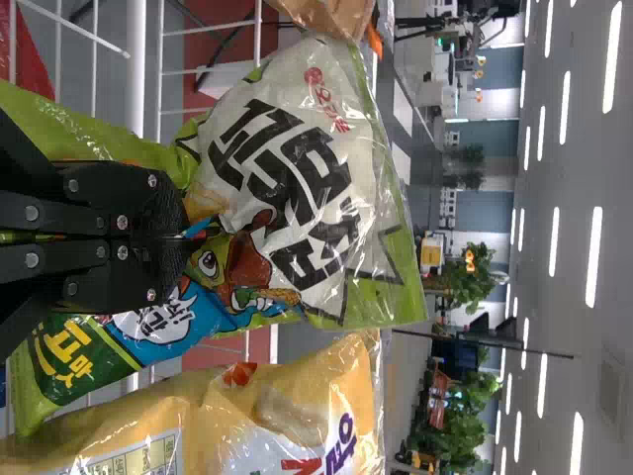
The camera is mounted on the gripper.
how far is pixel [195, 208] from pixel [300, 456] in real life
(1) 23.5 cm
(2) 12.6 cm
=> (2) 12.6 cm
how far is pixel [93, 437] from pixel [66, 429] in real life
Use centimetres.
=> 1.7 cm
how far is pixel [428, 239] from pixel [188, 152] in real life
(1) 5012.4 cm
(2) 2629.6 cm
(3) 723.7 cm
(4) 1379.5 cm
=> (3) 723.7 cm
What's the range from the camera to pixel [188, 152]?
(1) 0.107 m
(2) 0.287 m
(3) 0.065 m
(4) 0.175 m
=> (4) 0.175 m
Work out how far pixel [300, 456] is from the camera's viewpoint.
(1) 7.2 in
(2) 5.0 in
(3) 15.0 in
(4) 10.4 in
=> (1) 7.2 in
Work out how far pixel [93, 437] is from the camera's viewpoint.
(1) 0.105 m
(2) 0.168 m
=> (2) 0.168 m
